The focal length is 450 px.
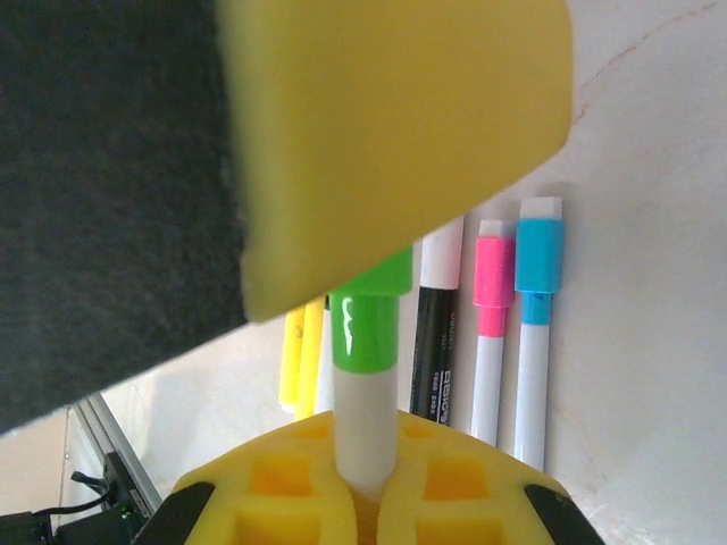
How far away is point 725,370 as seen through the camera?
4.61 inches

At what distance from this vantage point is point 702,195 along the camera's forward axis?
121 millimetres

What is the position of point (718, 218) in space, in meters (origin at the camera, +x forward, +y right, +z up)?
(0.118, 0.096, 0.014)

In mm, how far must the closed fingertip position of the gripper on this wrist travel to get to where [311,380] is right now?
133

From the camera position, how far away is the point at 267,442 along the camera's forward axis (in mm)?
74

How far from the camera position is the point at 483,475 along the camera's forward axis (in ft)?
0.215

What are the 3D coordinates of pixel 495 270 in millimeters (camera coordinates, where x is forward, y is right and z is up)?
(152, 46, 1)

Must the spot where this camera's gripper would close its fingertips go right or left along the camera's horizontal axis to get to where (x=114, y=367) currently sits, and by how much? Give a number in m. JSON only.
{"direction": "left", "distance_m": 0.018}

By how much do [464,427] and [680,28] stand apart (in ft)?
0.482

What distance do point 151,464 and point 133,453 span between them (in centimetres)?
6.1

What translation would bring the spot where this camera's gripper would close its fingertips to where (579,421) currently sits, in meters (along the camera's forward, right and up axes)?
(0.049, 0.069, -0.015)

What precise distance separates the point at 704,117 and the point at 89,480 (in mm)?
615

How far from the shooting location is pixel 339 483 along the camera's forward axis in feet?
0.207

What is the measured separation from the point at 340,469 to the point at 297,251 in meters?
0.048

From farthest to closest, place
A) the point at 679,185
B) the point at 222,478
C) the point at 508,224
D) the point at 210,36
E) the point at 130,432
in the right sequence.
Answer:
the point at 130,432 > the point at 508,224 > the point at 679,185 > the point at 222,478 > the point at 210,36

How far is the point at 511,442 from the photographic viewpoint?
161 mm

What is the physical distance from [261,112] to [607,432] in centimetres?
15.0

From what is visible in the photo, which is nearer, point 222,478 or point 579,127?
point 222,478

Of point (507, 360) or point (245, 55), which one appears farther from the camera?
point (507, 360)

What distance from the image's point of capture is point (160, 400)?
0.402 metres

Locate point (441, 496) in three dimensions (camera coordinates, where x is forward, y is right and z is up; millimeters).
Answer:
(68, 12, -34)

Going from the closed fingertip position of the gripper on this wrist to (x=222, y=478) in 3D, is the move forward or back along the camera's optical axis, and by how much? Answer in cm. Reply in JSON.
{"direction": "back", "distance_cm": 3.0}

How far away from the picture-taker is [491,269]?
0.504ft

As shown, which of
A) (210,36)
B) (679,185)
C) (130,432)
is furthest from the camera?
(130,432)

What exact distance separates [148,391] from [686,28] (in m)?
0.458

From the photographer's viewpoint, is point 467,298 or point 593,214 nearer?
point 593,214

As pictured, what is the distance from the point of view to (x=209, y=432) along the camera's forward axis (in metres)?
0.331
